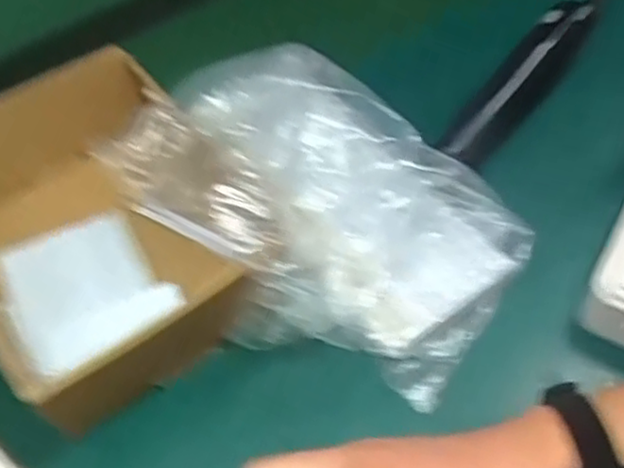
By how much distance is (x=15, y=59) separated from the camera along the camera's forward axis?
72.5cm

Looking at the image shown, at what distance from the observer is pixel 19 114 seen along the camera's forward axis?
0.52 metres

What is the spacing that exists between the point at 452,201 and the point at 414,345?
99mm

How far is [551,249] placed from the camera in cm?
71.1

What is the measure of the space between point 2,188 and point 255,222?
0.21 meters

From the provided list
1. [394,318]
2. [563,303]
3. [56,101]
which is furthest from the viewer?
[563,303]

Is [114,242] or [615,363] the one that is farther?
[114,242]

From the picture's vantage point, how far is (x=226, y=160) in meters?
0.45

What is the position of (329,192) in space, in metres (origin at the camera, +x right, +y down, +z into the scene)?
(0.012, -0.028, 0.486)

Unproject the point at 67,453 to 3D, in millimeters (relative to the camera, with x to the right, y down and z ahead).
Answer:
(-147, 133, 447)

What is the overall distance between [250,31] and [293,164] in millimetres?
370

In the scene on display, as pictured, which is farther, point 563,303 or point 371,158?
point 563,303

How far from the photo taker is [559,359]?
77.3 cm

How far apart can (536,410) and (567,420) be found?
22 millimetres

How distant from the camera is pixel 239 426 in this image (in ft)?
1.54

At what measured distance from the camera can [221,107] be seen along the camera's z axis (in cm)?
46.8

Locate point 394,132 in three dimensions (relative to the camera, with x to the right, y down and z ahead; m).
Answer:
(0.056, -0.069, 0.492)

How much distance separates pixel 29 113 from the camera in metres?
0.52

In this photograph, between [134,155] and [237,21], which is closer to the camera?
[134,155]

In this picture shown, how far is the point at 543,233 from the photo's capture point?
2.301ft

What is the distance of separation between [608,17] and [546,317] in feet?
1.03

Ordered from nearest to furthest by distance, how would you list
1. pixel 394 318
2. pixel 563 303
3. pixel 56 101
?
pixel 394 318 → pixel 56 101 → pixel 563 303

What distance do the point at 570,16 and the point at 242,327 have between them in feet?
1.13
